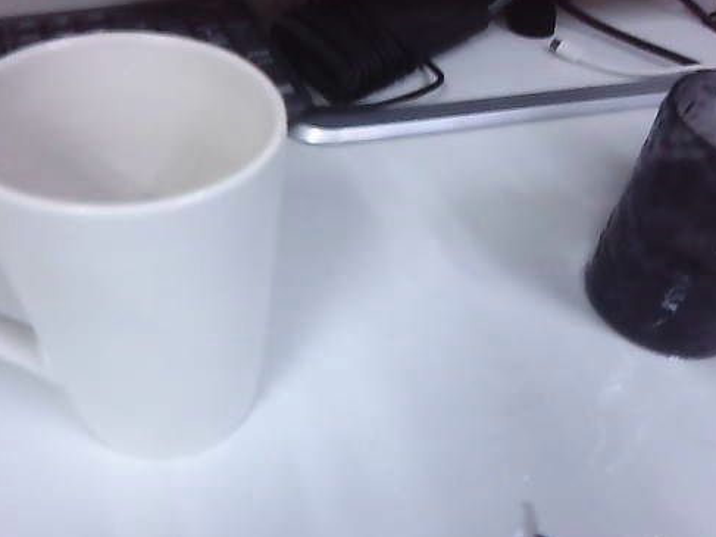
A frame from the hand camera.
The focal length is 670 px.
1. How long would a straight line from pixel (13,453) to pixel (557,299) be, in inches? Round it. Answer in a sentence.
The distance separating pixel (13,453) and pixel (557,299) is roughly 9 inches.
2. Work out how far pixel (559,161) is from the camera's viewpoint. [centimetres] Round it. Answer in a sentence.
The range from the camera to pixel (559,161) is 39 centimetres.
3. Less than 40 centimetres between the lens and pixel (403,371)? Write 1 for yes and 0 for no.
1
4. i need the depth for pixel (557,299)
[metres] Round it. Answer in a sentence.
From the viewpoint of this photo, pixel (557,299) is 0.31 metres away.
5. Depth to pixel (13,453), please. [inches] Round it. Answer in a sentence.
Relative to the camera, pixel (13,453) sits at a depth of 9 inches.
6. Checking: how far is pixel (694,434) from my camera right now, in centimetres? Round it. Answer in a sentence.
From the viewpoint of this photo, pixel (694,434) is 27 centimetres away.
